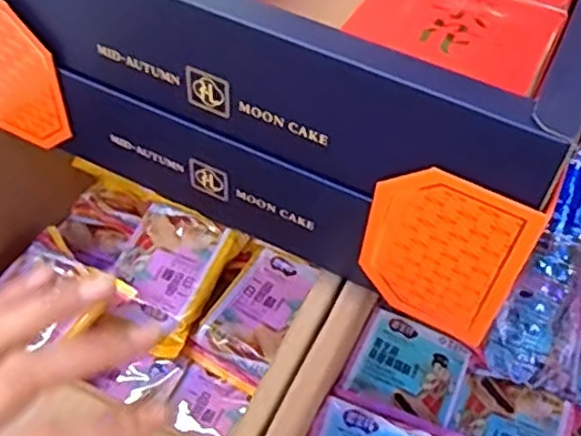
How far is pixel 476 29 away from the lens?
0.351m

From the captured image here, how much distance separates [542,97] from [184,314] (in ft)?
1.084

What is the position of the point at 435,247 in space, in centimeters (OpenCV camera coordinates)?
(7.6, 1.5, 35.5)

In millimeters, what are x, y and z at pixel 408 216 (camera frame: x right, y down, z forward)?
(61, -1, 347)

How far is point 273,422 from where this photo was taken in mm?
367

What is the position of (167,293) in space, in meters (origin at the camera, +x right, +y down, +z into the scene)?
(-0.095, 0.058, 0.540)

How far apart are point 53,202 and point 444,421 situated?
0.371m

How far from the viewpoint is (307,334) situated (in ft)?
1.313

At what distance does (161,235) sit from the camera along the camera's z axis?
0.564 metres

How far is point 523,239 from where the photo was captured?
0.321 meters

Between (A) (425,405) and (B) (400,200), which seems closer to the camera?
(B) (400,200)

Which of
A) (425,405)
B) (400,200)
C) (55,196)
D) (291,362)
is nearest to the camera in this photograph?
(400,200)

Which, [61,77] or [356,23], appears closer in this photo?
[356,23]

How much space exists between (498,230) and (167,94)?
194 mm

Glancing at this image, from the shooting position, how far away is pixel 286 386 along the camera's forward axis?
0.379m

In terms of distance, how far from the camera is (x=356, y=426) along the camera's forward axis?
452 mm

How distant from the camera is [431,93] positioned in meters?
0.295

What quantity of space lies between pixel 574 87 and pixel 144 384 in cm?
37.4

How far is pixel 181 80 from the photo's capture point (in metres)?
0.367

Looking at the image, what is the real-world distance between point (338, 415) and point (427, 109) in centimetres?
23.4

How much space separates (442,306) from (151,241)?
0.270 m

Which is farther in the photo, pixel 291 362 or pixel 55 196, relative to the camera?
pixel 55 196

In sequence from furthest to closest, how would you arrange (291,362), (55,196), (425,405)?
(55,196), (425,405), (291,362)
